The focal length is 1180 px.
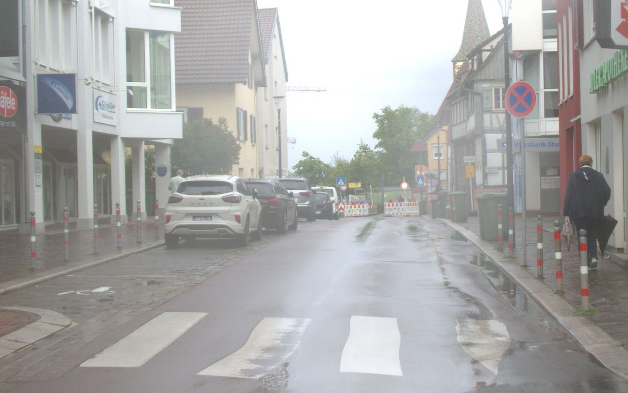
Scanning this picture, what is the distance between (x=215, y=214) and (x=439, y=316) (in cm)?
1227

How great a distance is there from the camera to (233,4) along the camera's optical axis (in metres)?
59.3

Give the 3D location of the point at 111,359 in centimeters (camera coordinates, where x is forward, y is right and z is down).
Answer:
(982, -169, 134)

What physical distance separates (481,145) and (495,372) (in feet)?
197

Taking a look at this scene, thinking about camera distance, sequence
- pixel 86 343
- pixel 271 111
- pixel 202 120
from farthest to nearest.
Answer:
pixel 271 111 → pixel 202 120 → pixel 86 343

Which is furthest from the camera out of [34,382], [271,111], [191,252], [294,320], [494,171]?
[271,111]

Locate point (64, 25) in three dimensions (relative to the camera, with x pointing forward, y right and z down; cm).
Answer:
(3238, -684, -466)

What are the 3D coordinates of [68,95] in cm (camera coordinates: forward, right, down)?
(2995, -625, -255)

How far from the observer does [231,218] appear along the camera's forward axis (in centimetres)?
2459

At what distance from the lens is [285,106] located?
233ft

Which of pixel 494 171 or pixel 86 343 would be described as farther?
pixel 494 171

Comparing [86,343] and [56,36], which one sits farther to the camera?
[56,36]

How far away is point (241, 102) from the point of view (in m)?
56.0

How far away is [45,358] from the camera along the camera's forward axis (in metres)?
9.92

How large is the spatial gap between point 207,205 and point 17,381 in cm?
1585

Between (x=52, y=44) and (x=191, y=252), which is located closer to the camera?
(x=191, y=252)

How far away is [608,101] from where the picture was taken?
835 inches

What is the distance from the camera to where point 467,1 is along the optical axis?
61.9ft

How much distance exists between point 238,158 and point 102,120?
43.2ft

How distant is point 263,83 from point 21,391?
55.0m

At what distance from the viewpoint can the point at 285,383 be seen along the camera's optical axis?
28.9 ft

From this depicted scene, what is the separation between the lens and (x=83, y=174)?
41.3 m

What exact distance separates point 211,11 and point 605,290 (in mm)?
45972
